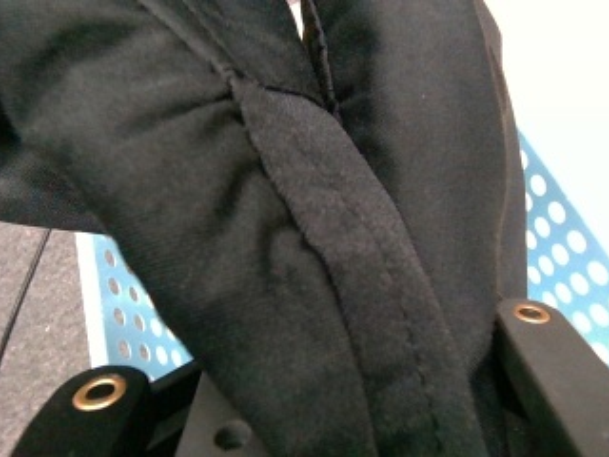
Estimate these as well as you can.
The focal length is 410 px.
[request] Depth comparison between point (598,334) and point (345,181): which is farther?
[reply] Point (598,334)
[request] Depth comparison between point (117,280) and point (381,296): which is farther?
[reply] Point (117,280)
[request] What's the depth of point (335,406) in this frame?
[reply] 5.8 cm
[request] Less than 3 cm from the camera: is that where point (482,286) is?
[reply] No
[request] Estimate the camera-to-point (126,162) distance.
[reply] 6.4 cm
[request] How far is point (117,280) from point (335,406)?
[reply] 17.2 cm
